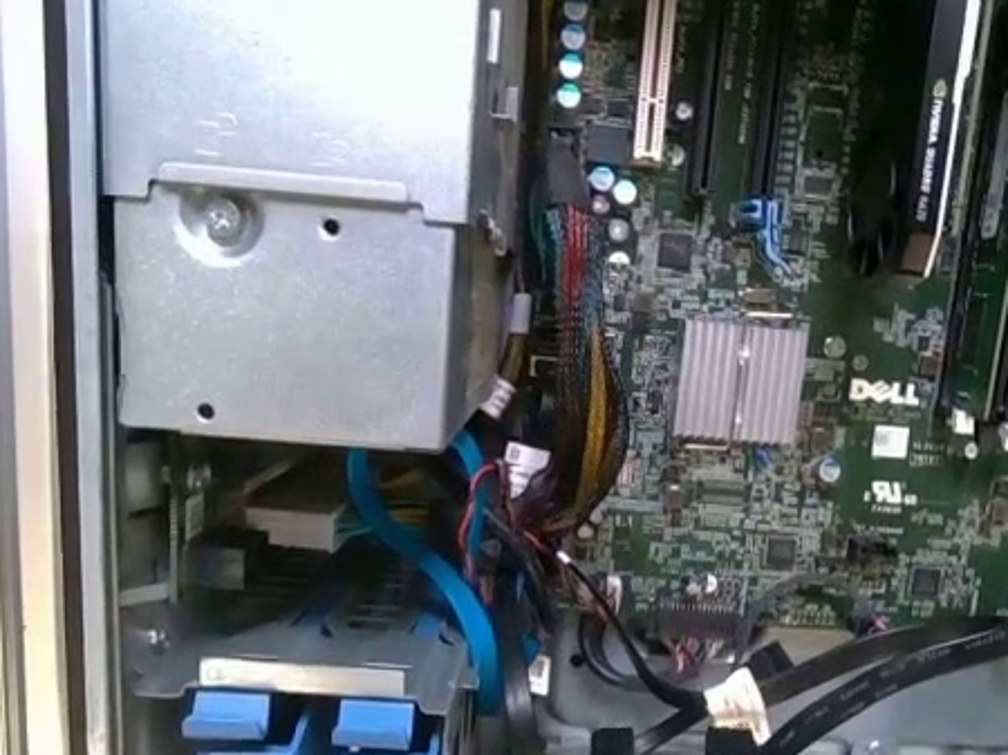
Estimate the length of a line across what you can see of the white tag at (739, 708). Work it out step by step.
True size ≈ 1.4 cm
Endpoints: (708, 719), (761, 701)
Size in pixels = √((761 - 708)² + (719 - 701)²) = 56 px
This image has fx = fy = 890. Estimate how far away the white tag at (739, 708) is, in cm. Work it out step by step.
Depth = focal length · true size / size in pixels = 890 · 1.4 / 56 = 22.2 cm
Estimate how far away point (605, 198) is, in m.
0.299
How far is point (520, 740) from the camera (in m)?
0.231
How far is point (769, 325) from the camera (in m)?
0.308
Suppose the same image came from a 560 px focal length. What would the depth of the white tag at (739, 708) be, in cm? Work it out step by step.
Depth = focal length · true size / size in pixels = 560 · 1.4 / 56 = 14.0 cm
